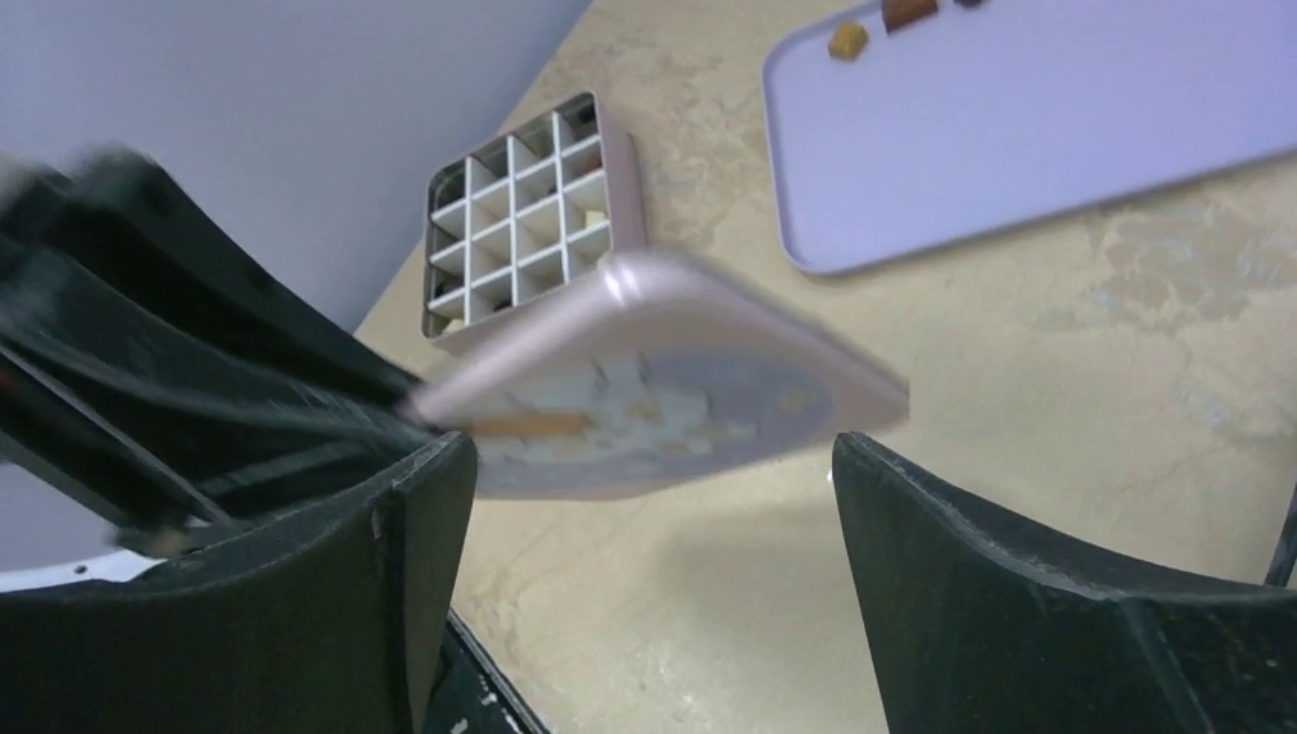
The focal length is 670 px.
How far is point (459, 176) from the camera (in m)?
0.588
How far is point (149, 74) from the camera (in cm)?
50.4
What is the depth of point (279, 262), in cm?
63.0
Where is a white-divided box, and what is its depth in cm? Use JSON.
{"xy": [533, 205], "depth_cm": 51.9}
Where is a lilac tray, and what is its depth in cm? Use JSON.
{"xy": [1033, 107], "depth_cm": 40.7}
